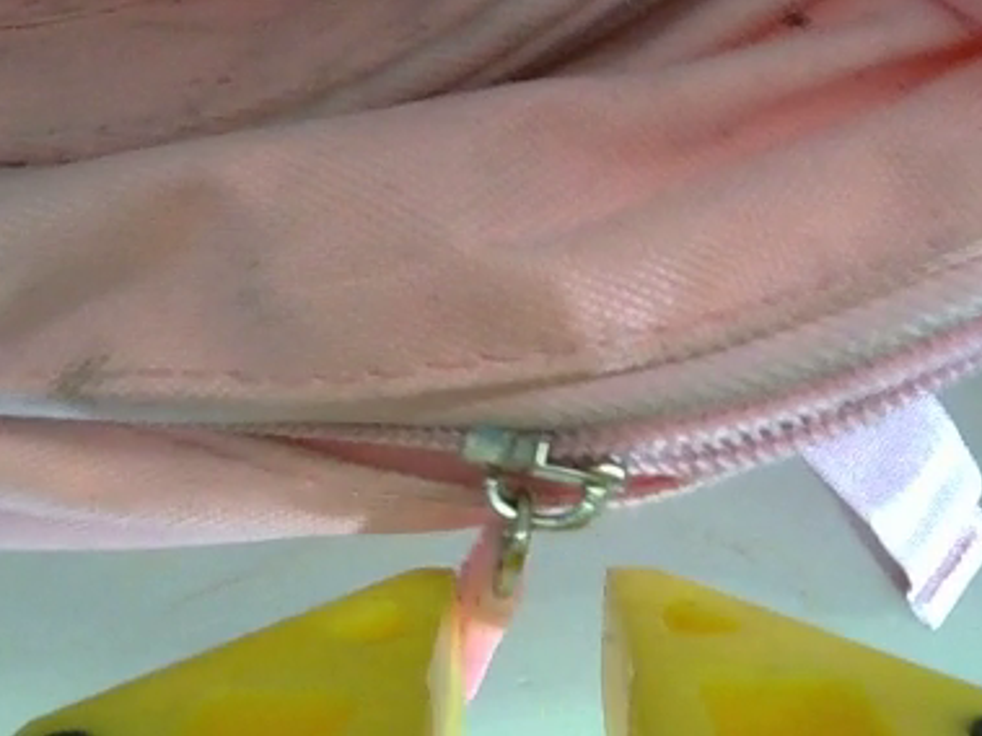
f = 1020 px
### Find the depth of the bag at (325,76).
About 115mm.

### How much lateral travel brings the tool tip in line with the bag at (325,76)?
23mm left.

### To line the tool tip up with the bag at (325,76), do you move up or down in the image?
Up.

